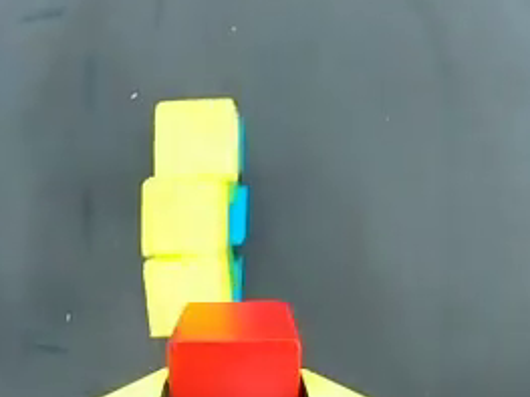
Question: Give me the range from the camera to the yellow cube at [198, 129]. Give it in mm.
Answer: 162 millimeters

Question: Does the yellow cube at [198, 129] measure less than 70 millimeters from side to side?
Answer: Yes

